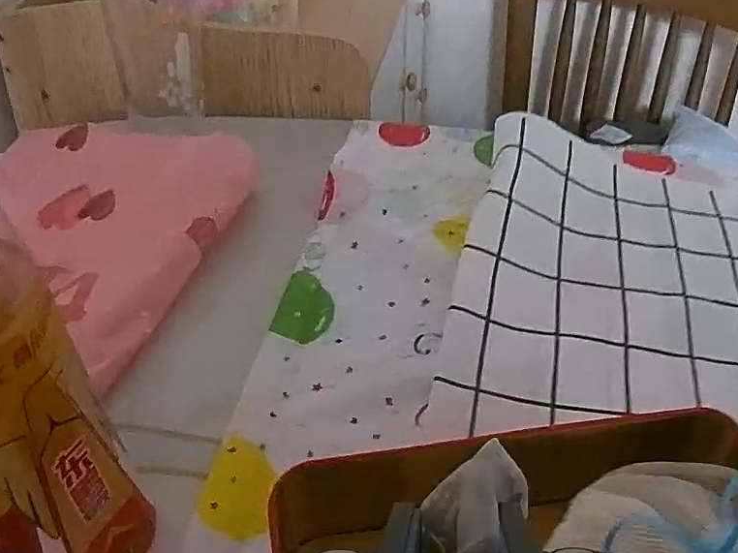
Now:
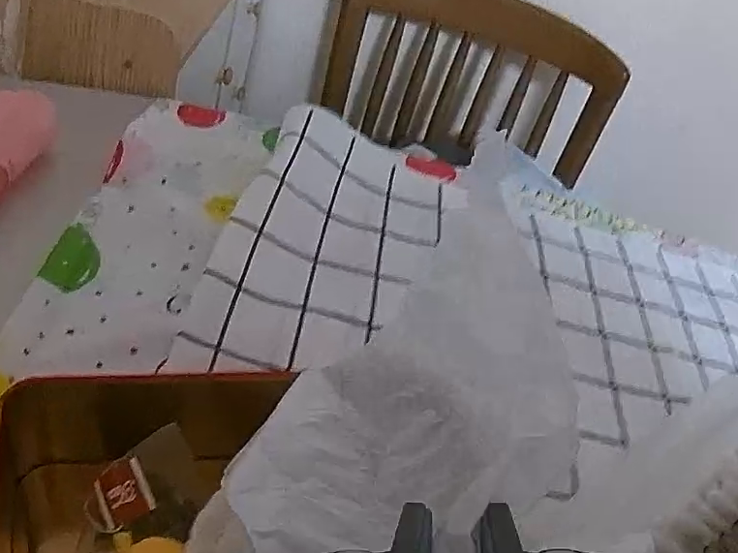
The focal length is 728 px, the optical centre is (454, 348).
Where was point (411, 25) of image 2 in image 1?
[582, 5]
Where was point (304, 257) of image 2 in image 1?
[547, 277]
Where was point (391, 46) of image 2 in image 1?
[566, 29]
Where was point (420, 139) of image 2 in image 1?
[610, 119]
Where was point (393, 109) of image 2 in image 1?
[578, 93]
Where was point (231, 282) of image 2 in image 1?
[479, 314]
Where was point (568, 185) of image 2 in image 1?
out of view
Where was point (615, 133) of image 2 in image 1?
out of view
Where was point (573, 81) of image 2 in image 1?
out of view
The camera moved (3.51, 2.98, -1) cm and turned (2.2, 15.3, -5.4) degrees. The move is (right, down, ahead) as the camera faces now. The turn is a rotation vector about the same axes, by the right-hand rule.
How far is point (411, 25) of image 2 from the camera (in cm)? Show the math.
In image 1: (582, 5)
Lens distortion: too large to triangulate
Estimated depth ≈ 108.0 cm
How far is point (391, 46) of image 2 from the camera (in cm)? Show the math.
In image 1: (566, 29)
Lens distortion: too large to triangulate
Estimated depth ≈ 108.9 cm
